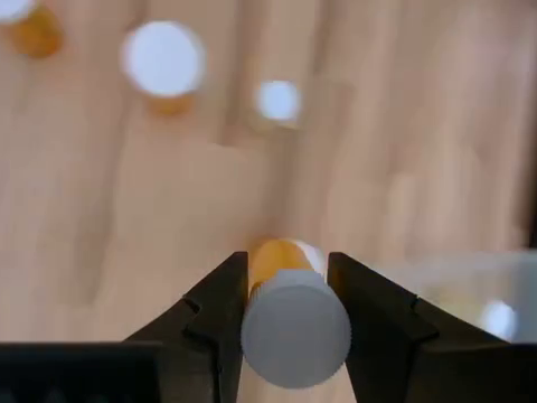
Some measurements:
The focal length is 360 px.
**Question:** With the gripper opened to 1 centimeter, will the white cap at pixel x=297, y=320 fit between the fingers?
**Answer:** nope

